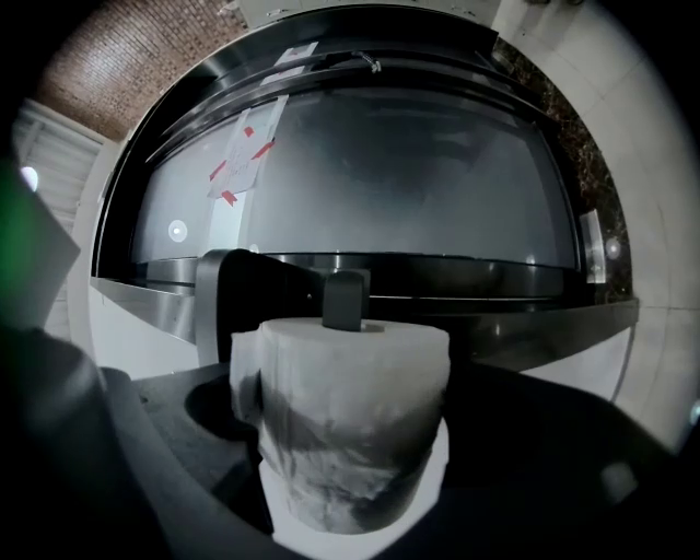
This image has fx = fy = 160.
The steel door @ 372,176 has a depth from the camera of 15 inches.
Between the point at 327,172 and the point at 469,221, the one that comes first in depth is the point at 469,221.
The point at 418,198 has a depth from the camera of 14 inches.
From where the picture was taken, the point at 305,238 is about 16 inches away.
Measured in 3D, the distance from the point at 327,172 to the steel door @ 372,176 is 5 inches.
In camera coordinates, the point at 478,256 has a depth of 13 inches.
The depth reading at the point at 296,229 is 16 inches.
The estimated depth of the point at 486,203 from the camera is 13 inches.
